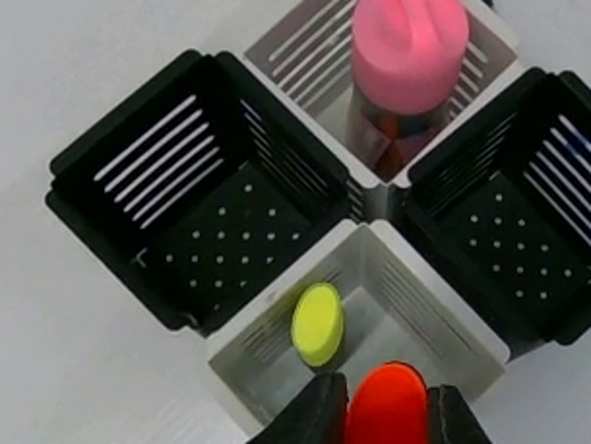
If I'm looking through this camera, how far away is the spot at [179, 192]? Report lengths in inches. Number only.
14.6
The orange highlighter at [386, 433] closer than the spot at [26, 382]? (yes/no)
Yes
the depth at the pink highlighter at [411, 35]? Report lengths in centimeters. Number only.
26.5
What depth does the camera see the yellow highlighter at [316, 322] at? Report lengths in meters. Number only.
0.265
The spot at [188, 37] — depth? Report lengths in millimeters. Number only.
421
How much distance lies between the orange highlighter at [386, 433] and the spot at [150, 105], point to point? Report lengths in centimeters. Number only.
19.6
